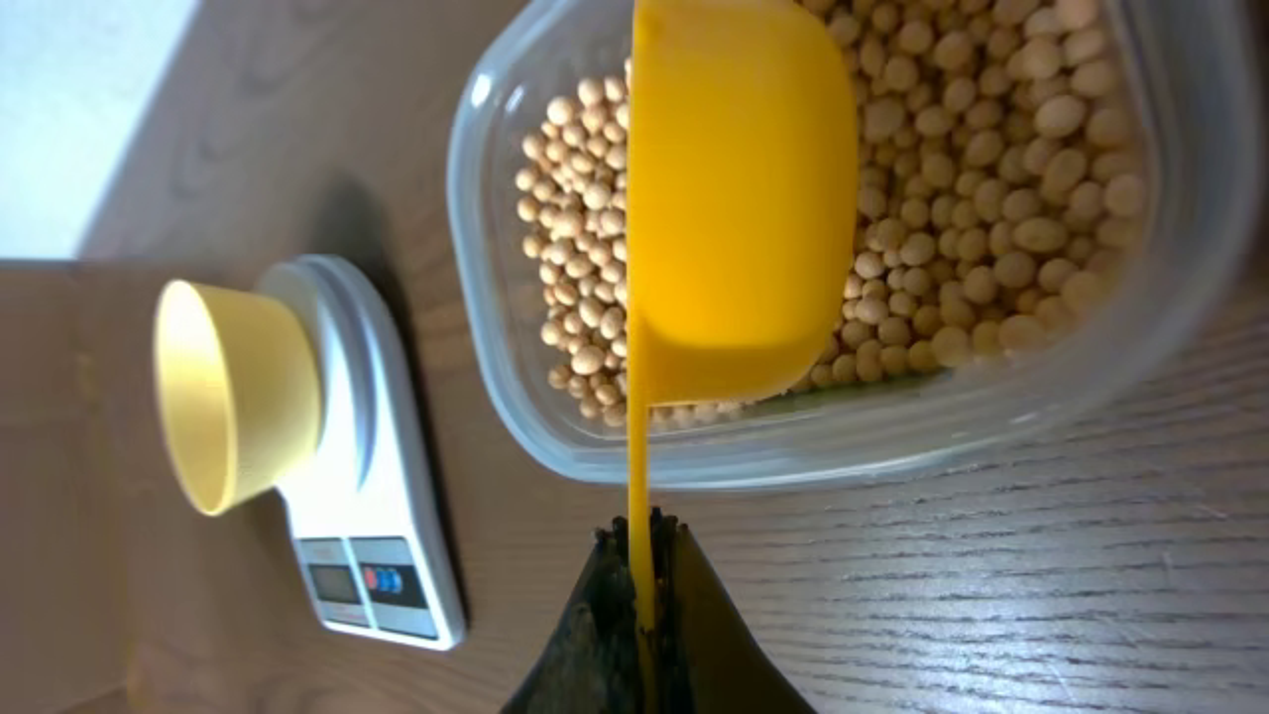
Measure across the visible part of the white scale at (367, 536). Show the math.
True size: about 21.7 cm
Edge pixels: (304, 256), (391, 641)
Size in the image = sqrt((391 - 304)^2 + (641 - 256)^2) = 395 px
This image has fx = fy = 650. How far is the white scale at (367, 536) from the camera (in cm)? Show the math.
Depth = focal length * true size / size in the image = 650 * 21.7 / 395 = 35.7 cm
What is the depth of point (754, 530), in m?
0.214
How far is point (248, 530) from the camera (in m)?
0.530
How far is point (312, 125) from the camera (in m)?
0.391
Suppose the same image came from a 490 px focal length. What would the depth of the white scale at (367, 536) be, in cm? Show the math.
Depth = focal length * true size / size in the image = 490 * 21.7 / 395 = 26.9 cm
